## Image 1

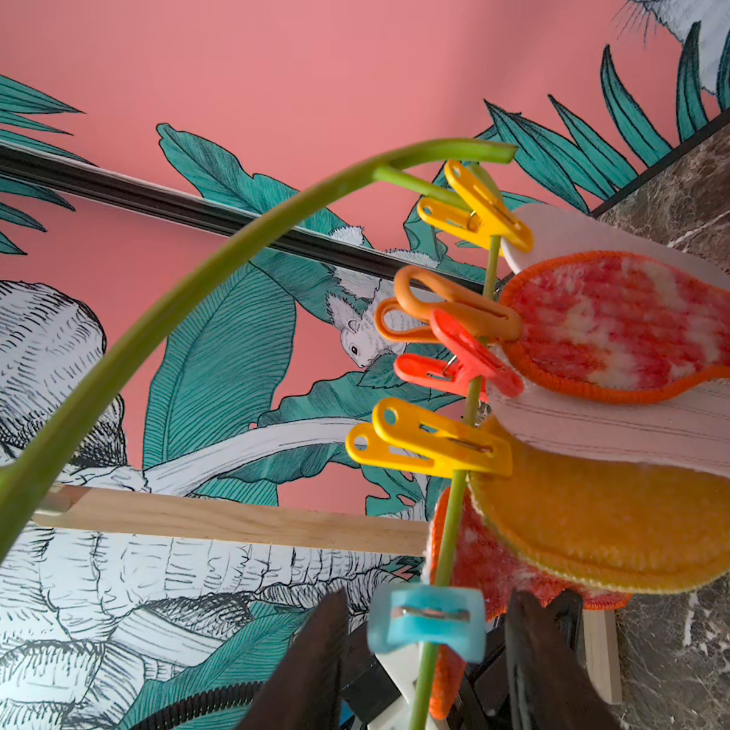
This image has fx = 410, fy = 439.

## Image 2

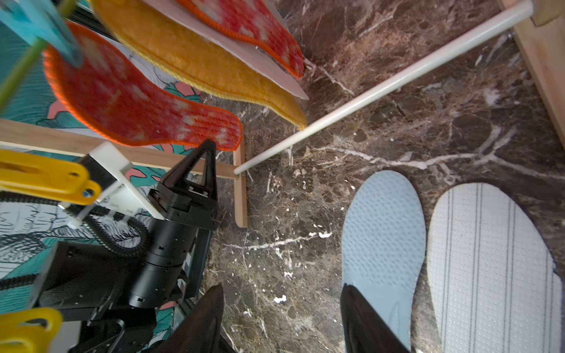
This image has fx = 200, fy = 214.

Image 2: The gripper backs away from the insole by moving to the right.
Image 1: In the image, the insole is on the right.
